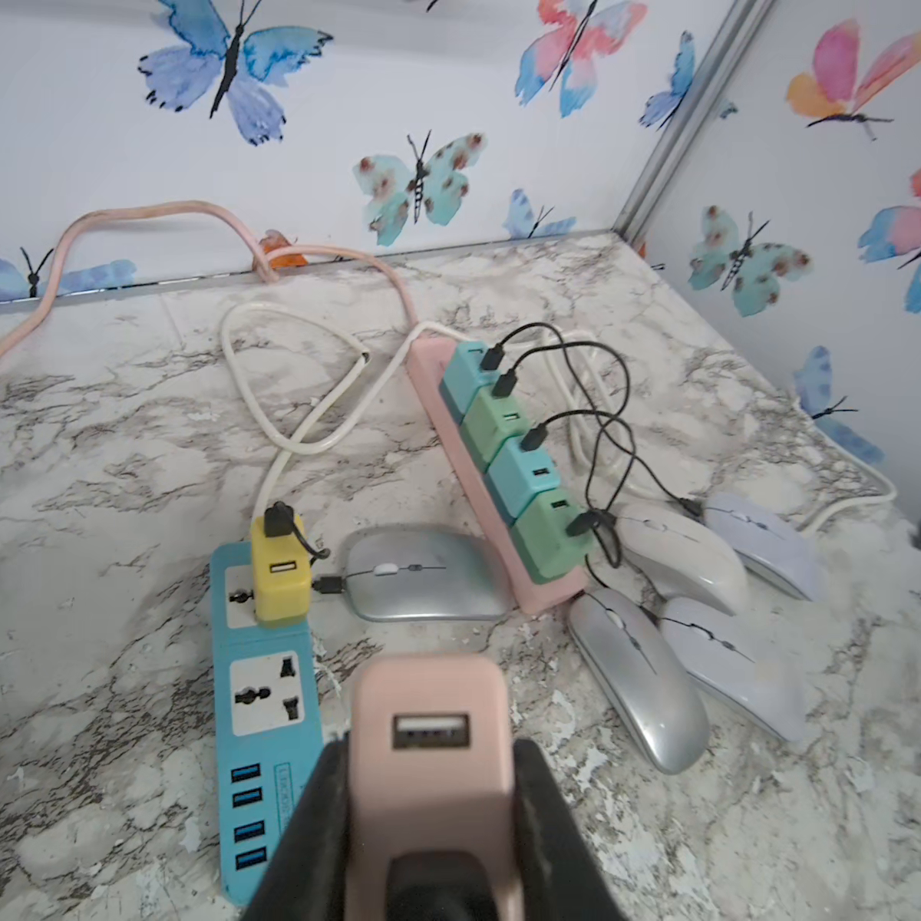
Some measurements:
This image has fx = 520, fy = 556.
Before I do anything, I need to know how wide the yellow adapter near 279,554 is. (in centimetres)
2.8 cm.
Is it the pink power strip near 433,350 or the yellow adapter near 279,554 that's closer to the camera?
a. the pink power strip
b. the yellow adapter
b
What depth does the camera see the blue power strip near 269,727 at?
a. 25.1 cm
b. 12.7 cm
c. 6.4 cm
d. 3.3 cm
a
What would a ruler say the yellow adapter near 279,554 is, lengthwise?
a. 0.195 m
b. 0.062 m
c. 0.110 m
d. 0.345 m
b
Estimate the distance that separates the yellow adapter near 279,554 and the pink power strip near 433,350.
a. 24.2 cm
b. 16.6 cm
a
